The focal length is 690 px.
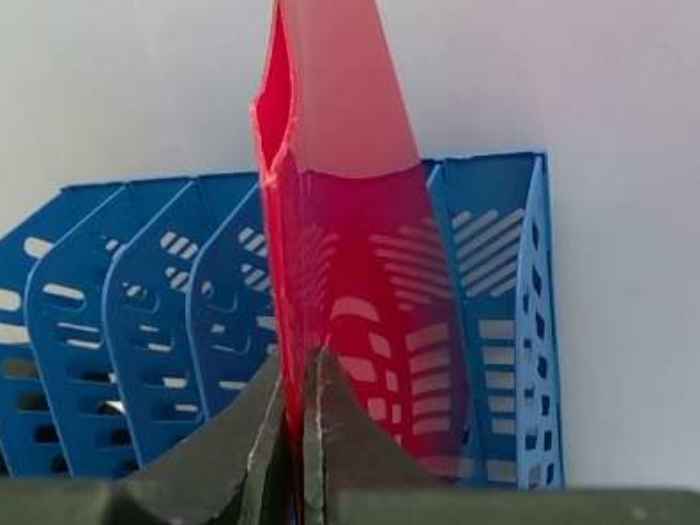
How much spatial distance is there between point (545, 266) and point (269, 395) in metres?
0.268

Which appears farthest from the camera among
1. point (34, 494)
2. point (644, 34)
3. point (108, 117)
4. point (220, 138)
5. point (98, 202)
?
point (108, 117)

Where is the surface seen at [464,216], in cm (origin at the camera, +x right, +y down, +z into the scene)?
(6.2, -2.5, 38.2)

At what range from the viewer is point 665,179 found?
353 mm

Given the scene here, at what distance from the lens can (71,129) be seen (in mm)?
571

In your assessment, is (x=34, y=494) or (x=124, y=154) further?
(x=124, y=154)

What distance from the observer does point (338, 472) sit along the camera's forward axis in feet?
0.273

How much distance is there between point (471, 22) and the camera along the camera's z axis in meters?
0.363

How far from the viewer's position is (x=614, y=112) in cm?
34.9

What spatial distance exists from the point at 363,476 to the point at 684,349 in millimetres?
367

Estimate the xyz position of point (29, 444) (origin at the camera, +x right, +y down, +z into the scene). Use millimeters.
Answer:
(-203, 115, 428)

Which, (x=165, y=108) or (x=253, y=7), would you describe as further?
(x=165, y=108)

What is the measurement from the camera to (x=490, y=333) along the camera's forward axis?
0.416m

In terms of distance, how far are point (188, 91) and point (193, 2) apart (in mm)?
63

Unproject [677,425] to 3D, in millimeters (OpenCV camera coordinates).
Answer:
(201, 100, 422)

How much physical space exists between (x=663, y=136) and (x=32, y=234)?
1.209ft

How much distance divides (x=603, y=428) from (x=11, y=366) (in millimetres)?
380

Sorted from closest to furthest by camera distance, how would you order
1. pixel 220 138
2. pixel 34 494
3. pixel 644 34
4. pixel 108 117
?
pixel 34 494 → pixel 644 34 → pixel 220 138 → pixel 108 117

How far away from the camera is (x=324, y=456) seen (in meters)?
0.085

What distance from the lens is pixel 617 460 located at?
1.513 feet

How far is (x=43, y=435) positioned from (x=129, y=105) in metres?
0.248

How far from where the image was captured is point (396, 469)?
0.084m
